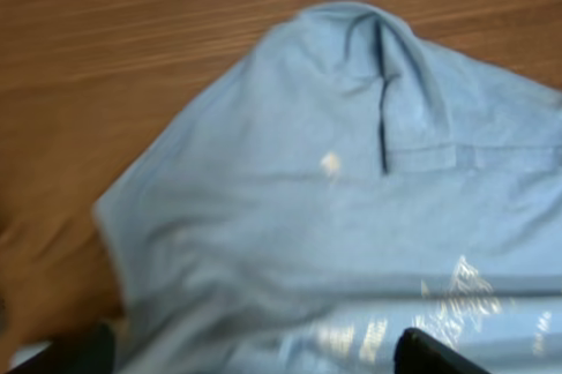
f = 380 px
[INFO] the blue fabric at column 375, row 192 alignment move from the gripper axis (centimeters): 8.4 right, 3.5 down
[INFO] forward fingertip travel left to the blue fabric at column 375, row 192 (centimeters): 17.4
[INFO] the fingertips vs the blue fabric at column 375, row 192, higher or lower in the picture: lower
